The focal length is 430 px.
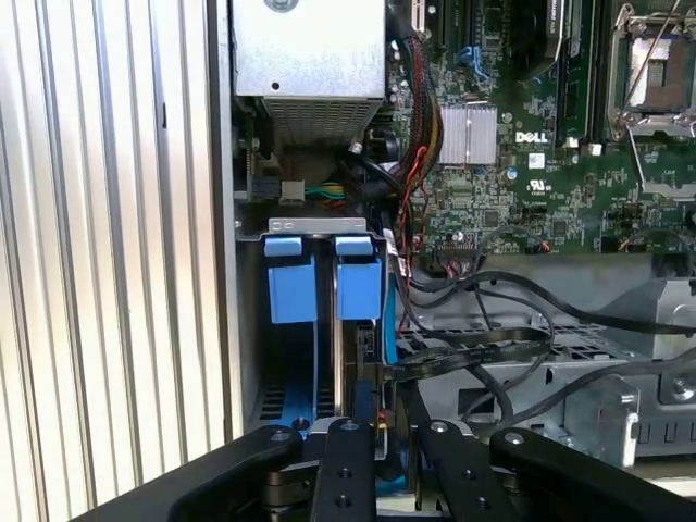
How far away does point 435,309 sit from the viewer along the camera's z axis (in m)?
0.364

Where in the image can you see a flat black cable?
[469,352]

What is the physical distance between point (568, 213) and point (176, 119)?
12.66 inches

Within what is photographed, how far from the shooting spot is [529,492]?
0.090 metres

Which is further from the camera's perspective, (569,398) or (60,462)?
(60,462)

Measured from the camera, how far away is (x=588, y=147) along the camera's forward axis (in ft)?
1.083

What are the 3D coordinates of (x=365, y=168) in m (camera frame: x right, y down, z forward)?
(0.011, -0.060, 0.263)

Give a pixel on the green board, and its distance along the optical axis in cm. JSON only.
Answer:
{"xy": [512, 164], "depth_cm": 34.0}

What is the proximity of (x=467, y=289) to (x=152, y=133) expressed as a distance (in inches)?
10.81

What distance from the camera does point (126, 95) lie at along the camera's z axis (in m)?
0.322

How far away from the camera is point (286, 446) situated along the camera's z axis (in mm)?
98

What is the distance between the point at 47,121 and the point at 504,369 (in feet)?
1.216

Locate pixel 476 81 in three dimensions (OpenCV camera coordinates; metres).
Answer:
(0.099, -0.142, 0.328)

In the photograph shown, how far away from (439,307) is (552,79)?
201 mm

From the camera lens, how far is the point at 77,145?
32.1 cm

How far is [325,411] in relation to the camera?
238 millimetres

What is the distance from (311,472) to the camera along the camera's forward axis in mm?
97

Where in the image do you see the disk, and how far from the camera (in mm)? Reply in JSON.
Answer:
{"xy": [350, 359], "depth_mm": 211}

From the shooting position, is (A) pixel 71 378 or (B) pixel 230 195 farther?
(A) pixel 71 378

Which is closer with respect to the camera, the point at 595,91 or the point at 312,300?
the point at 312,300
